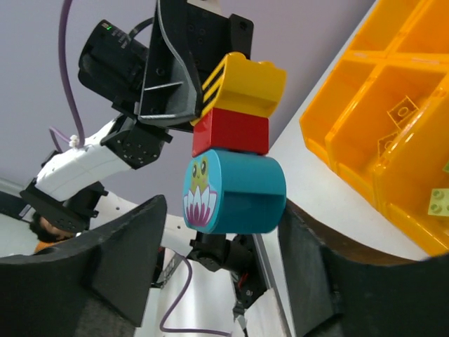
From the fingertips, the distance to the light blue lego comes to 38 millimetres.
